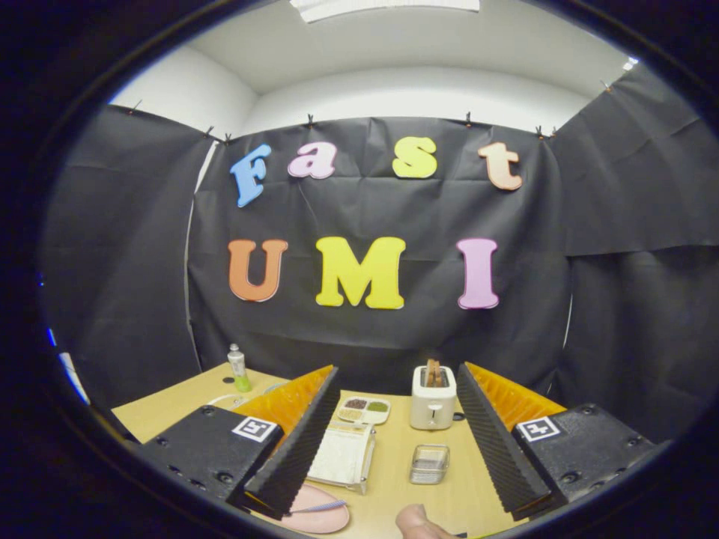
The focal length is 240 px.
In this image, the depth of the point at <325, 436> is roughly 497mm.
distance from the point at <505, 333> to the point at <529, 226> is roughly 524mm
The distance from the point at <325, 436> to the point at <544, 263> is 1064mm.
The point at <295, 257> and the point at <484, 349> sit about 872mm from each other.
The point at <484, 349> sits 802mm from the camera.
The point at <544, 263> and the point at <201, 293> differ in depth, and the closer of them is the point at <544, 263>.
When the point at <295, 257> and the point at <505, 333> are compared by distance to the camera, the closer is the point at <505, 333>.
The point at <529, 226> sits 808mm from the camera.
